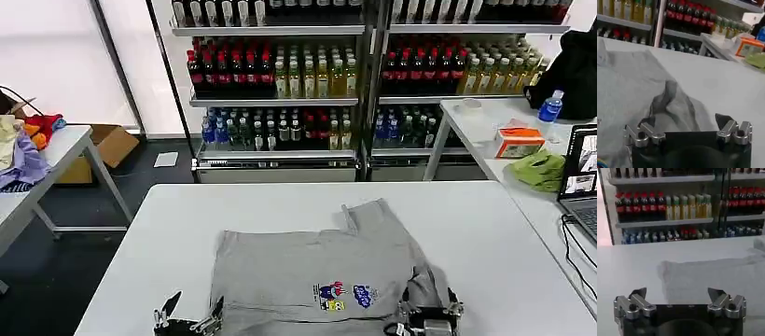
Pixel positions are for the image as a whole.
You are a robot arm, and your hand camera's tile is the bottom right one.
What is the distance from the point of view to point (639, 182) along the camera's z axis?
122.6 centimetres

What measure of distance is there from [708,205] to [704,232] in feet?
0.88

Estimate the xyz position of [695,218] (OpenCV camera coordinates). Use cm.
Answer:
(12.4, -30.4, 140.7)

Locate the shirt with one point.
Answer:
(736, 277)

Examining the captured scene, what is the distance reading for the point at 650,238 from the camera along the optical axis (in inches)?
57.03

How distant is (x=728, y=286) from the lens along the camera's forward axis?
0.37 metres

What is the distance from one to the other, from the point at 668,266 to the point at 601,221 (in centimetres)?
175.7

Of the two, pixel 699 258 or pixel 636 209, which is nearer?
pixel 699 258

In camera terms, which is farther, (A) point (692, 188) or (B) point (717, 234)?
(A) point (692, 188)

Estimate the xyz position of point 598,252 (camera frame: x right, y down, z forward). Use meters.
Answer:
(-0.322, 0.003, 0.559)

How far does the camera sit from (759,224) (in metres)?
1.71

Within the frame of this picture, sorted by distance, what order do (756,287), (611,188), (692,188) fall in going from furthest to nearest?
(692,188) > (611,188) > (756,287)

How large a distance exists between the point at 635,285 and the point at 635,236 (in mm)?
1137

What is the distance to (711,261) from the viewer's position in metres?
0.49

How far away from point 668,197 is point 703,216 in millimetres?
374

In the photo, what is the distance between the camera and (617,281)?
387 millimetres

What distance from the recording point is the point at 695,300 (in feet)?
1.06

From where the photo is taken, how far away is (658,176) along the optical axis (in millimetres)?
1253
